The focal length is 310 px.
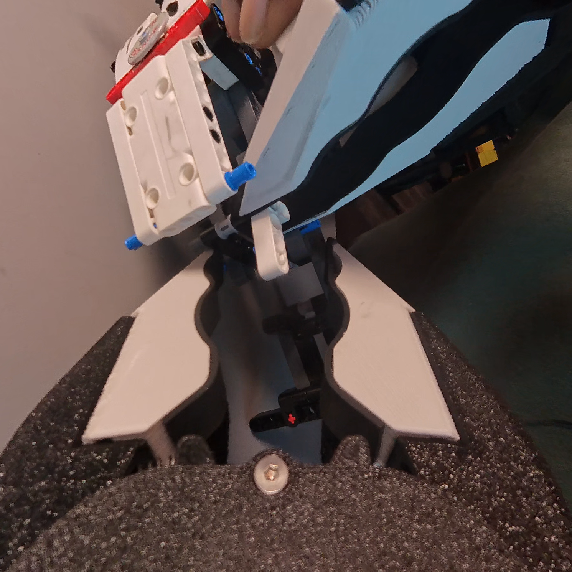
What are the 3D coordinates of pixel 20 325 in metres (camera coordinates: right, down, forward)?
(-0.090, 0.013, 0.103)

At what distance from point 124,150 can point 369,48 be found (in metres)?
0.09

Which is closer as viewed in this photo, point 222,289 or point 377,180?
point 377,180

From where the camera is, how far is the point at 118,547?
0.04 m

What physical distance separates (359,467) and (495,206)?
21.9 centimetres

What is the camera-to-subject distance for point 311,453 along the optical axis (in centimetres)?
20.1

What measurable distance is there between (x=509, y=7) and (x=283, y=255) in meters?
0.09

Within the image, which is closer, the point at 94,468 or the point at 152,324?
the point at 94,468

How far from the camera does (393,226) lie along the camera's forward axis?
280mm

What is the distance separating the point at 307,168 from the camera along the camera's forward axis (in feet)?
0.30

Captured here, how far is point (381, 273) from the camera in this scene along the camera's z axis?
0.26 m

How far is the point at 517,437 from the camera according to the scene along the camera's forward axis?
0.208 ft

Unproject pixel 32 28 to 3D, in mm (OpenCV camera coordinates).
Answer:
(-107, -109, 126)

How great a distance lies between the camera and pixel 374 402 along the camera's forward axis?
6.9 centimetres

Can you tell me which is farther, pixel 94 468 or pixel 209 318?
pixel 209 318

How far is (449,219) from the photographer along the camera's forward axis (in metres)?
0.23

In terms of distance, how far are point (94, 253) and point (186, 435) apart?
0.10 meters

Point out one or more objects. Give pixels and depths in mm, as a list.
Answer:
- partly built lego model [170, 134]: 103 mm
